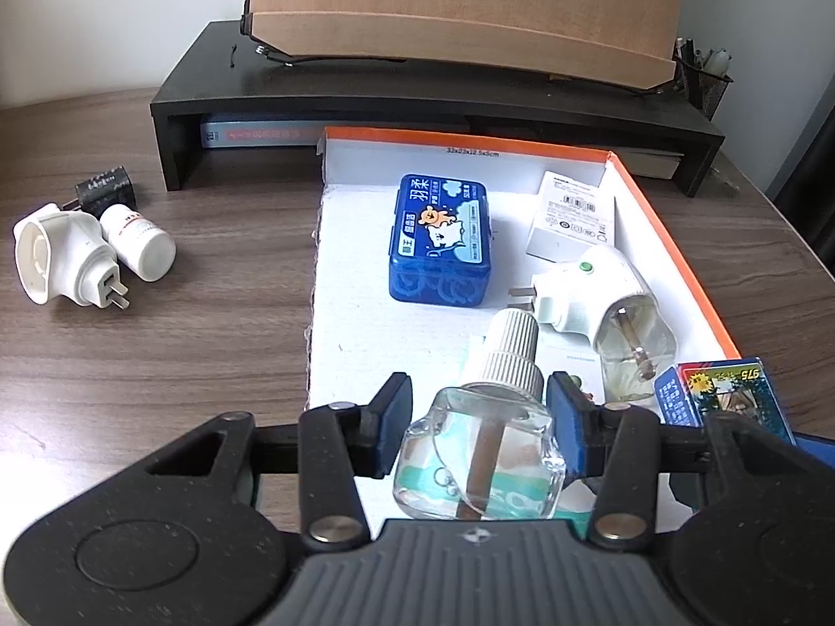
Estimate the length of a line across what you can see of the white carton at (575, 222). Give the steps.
Real size ≈ 5.8 cm
Endpoints: (535, 213), (614, 231)
Size in pixels = √((614 - 535)² + (231 - 213)²) = 81 px
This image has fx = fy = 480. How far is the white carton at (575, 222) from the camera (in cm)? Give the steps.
Depth = focal length · real size / size in pixels = 480 · 5.8 / 81 = 34.4 cm
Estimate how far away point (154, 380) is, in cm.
20.9
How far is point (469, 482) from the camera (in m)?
0.111
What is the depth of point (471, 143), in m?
0.350
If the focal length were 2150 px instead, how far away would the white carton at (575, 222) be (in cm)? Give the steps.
Depth = focal length · real size / size in pixels = 2150 · 5.8 / 81 = 154.0 cm
